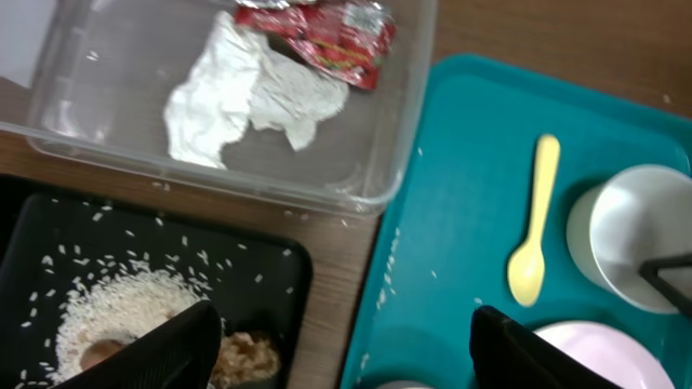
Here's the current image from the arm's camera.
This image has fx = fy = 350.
| gripper-frame in-plane gripper move to the large round white plate seen at (591, 341) | Right 9in, down 7in. |
| Up/down (gripper camera) from the gripper axis to the red wrapper | Up. |
| the large round white plate seen at (591, 341) along-axis offset from the fingertips | 6in. |
| fingertips → the teal tray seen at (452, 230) | 10in. |
| the yellow spoon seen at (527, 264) L-R distance from jaws | Right 6in. |
